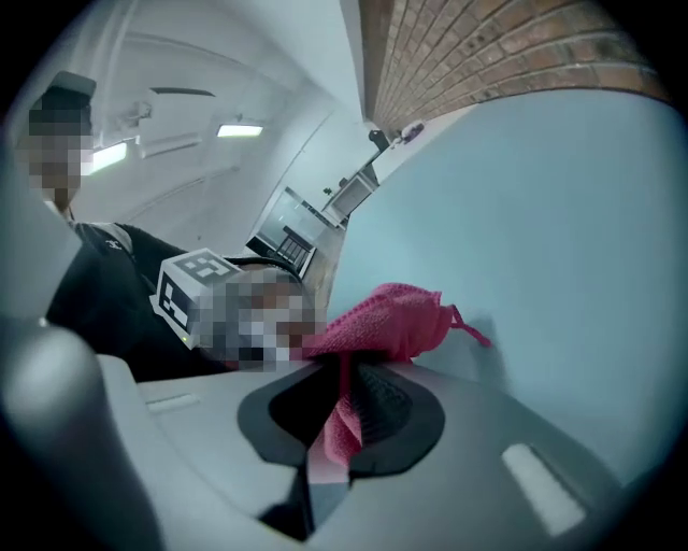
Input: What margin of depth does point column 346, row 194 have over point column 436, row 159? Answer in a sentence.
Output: How much farther point column 346, row 194 is than point column 436, row 159 from the camera: 345.2 cm.
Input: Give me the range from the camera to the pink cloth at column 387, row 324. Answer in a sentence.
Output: Relative to the camera, the pink cloth at column 387, row 324 sits at a depth of 9.1 cm.
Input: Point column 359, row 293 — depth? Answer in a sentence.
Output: Measured from the camera, point column 359, row 293 is 30.0 cm away.
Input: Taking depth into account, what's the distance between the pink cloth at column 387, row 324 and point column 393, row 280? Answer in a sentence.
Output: The distance from the pink cloth at column 387, row 324 to point column 393, row 280 is 16.1 cm.
